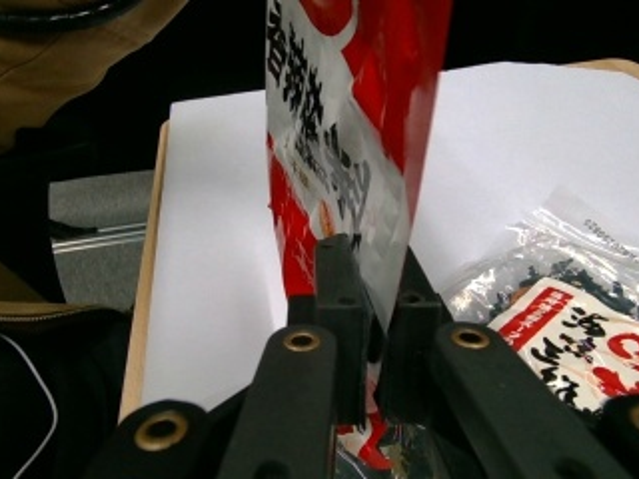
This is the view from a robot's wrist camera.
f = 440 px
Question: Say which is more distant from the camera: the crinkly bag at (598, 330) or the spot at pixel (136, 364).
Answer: spot at pixel (136, 364)

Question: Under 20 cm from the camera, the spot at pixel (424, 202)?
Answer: No

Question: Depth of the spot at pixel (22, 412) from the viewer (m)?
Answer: 0.259

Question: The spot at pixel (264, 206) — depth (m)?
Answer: 0.328

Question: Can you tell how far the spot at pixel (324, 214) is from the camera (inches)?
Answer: 4.9

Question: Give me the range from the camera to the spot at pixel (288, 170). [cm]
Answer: 16.5

